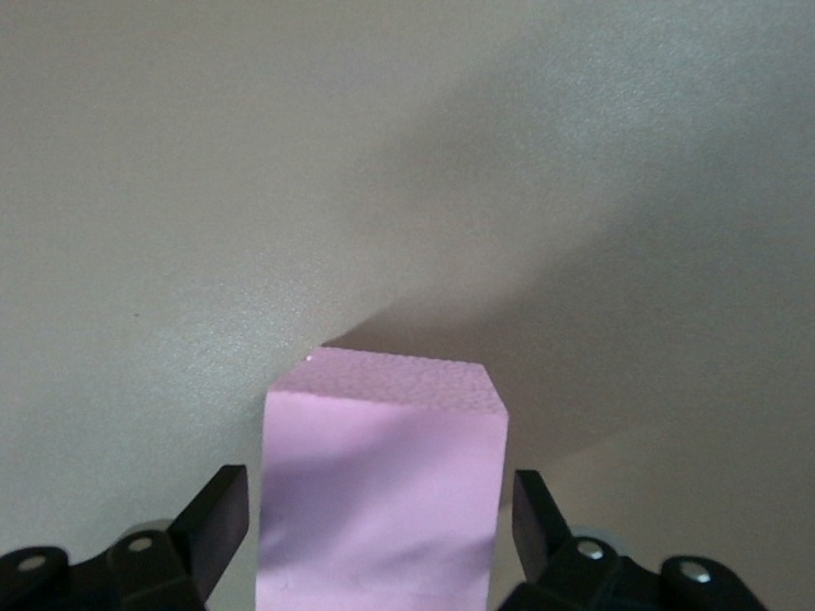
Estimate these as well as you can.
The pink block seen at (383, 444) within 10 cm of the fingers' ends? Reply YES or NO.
YES
